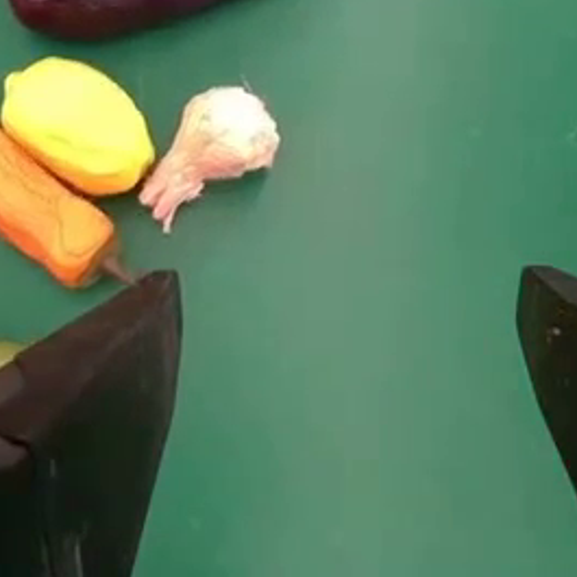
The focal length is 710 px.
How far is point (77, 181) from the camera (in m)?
0.307
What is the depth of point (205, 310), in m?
0.321
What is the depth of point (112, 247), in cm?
30.6
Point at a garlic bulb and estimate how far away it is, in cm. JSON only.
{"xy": [223, 146], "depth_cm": 31.5}
